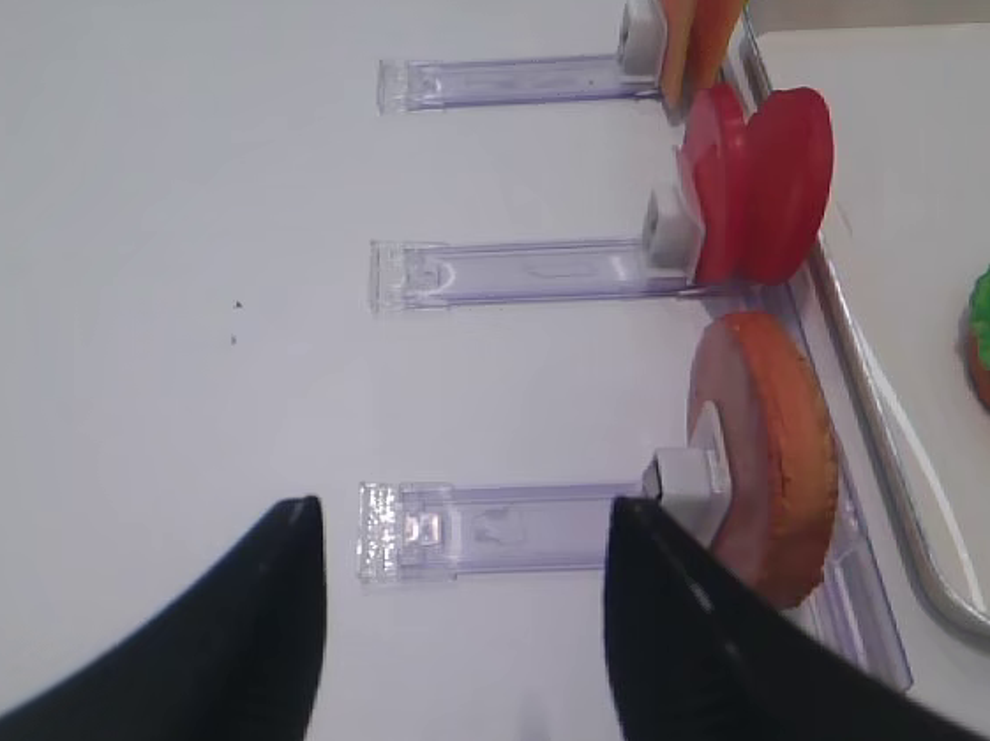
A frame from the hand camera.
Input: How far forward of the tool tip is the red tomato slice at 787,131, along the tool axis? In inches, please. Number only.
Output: 9.2
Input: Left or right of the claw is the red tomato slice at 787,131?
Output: right
